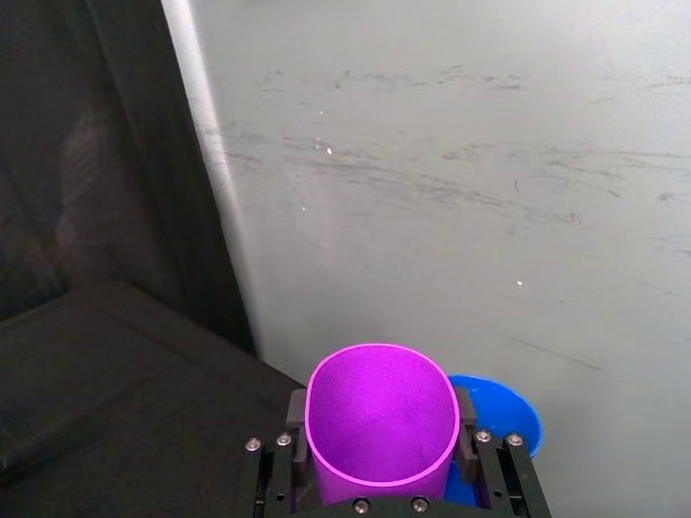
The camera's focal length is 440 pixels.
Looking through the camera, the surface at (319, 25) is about 61 centimeters away.
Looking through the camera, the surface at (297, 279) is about 91 centimeters away.
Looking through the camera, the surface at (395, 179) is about 63 centimeters away.
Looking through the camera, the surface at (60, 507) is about 39 centimeters away.
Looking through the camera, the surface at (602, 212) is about 45 centimeters away.
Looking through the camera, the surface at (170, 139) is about 80 centimeters away.
